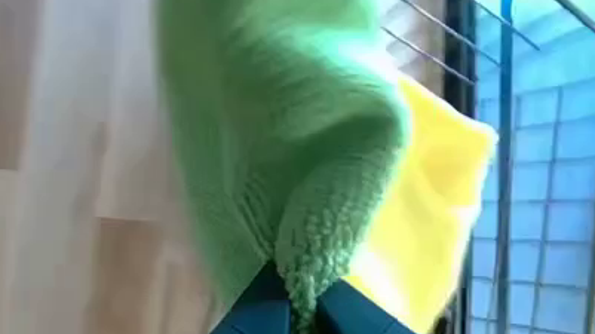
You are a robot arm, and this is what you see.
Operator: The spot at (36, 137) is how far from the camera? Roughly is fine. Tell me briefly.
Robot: Relative to the camera, the spot at (36, 137) sits at a depth of 10in.
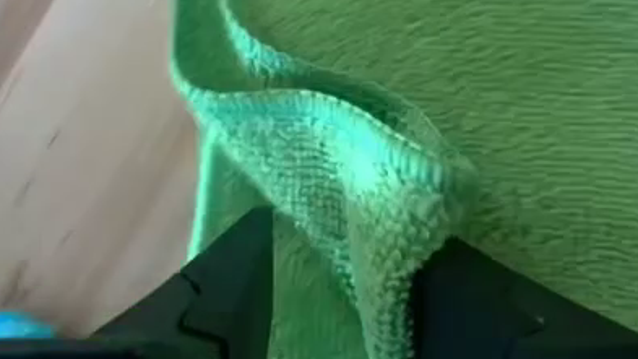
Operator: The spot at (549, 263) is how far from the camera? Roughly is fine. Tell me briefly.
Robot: Relative to the camera, the spot at (549, 263) sits at a depth of 4in.
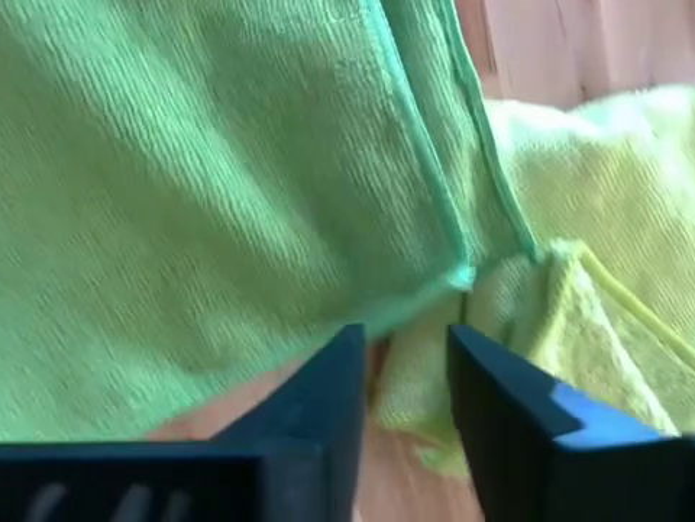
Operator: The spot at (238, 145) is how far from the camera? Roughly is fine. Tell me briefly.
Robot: Relative to the camera, the spot at (238, 145) sits at a depth of 5in.
